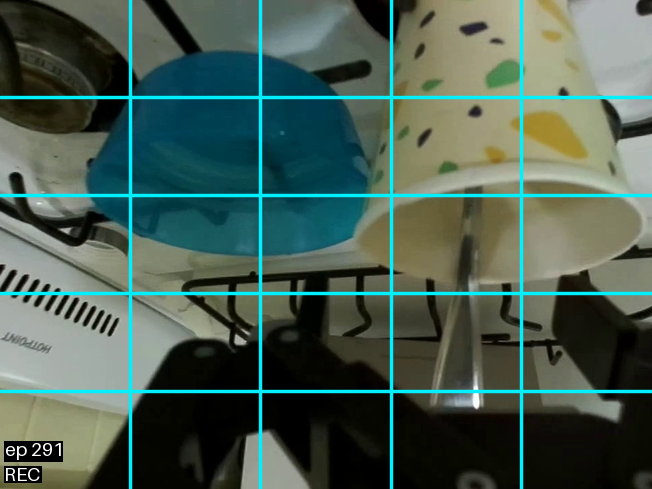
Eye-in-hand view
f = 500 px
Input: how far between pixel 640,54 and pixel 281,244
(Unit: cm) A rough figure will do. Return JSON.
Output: {"answer_cm": 20}
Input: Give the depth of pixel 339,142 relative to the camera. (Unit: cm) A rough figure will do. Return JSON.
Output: {"answer_cm": 19}
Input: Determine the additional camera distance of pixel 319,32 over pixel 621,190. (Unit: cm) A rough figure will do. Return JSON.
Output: {"answer_cm": 11}
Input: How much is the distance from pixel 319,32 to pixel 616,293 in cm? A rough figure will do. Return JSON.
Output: {"answer_cm": 34}
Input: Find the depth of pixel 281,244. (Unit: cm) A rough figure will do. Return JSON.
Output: {"answer_cm": 25}
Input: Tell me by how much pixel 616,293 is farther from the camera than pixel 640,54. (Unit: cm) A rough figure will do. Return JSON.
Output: {"answer_cm": 18}
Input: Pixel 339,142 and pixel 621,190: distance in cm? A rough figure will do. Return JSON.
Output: {"answer_cm": 10}
